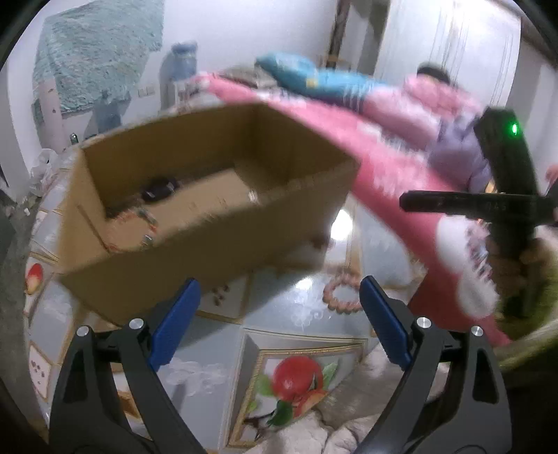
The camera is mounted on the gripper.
### Is the camera more than 10 centimeters away from point column 259, row 261?
(A) No (B) Yes
(B) Yes

### Measure the straight-line distance from the cardboard box at column 195, row 209 to point column 259, row 261.
(A) 47.3 centimeters (B) 12.5 centimeters (C) 24.3 centimeters
(B) 12.5 centimeters

### Which is further into the scene, point column 205, row 264 or point column 367, row 256?
(A) point column 367, row 256 (B) point column 205, row 264
(A) point column 367, row 256

